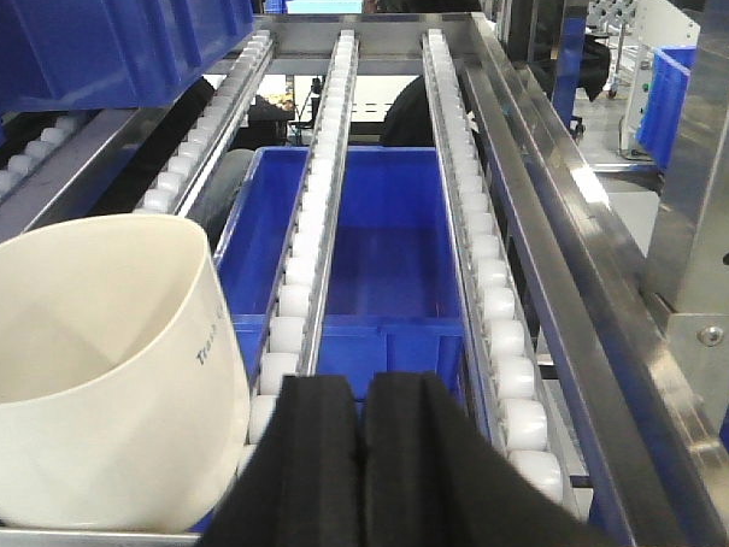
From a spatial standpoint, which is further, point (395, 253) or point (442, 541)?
point (395, 253)

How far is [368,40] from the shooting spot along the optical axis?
1.01 m

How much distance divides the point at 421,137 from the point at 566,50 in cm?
28.0

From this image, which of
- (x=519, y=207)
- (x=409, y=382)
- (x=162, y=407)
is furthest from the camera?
(x=519, y=207)

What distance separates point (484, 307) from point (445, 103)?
40.8 centimetres

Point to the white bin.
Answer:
[99, 370]

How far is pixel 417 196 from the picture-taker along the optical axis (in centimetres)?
105.8

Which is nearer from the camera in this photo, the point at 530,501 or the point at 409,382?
the point at 530,501

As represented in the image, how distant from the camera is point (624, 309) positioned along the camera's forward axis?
364 mm

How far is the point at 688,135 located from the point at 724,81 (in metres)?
0.04

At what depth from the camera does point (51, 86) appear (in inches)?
24.54

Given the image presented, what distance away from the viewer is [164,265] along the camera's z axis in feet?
1.09

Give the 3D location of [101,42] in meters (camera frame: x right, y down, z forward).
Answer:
(-0.264, -0.232, 0.593)

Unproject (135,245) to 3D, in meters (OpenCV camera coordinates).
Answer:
(-0.126, -0.016, 0.328)

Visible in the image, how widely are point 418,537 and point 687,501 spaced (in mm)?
252

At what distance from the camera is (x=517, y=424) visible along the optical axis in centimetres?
34.1

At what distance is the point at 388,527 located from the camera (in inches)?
3.05

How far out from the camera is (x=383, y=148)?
3.378 feet
